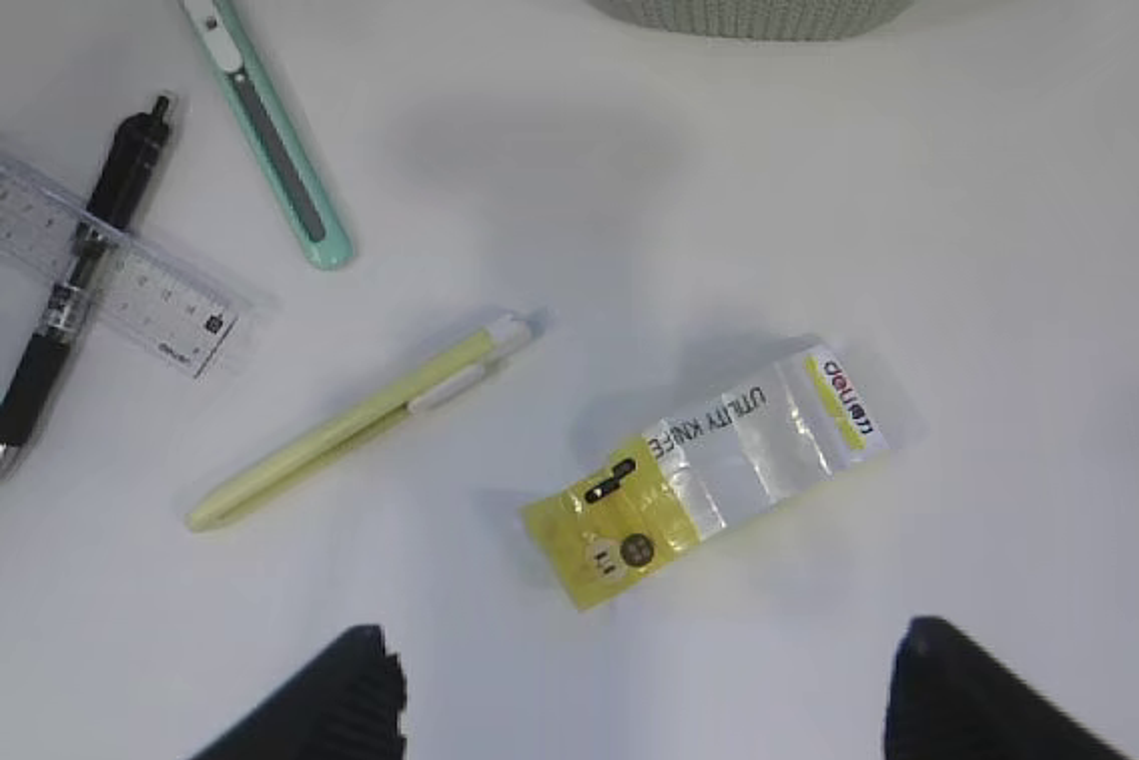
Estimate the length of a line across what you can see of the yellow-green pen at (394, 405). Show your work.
Physical span ≈ 12.8 cm
Edges: (191, 528), (529, 325)
Span in pixels = √((529 − 191)² + (528 − 325)²) = 394 px
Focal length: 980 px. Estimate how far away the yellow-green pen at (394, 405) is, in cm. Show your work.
Distance from the camera = focal length × physical span / span in pixels = 980 × 12.8 / 394 = 31.8 cm
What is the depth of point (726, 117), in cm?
34.6
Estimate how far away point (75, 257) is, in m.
0.338
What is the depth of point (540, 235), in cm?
34.3
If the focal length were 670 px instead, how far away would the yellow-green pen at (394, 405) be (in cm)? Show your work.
Distance from the camera = focal length × physical span / span in pixels = 670 × 12.8 / 394 = 21.8 cm
